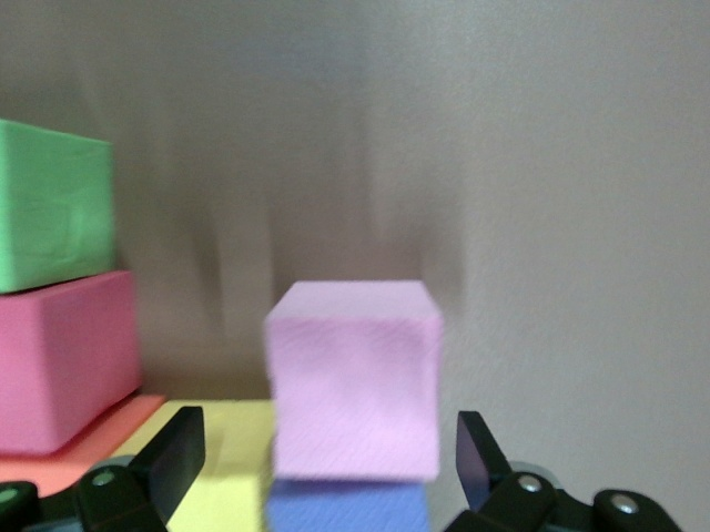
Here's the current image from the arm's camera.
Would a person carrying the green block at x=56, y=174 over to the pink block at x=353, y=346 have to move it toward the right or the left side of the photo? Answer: right
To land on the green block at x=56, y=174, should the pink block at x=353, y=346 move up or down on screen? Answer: up
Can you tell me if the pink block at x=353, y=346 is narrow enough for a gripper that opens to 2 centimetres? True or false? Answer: false
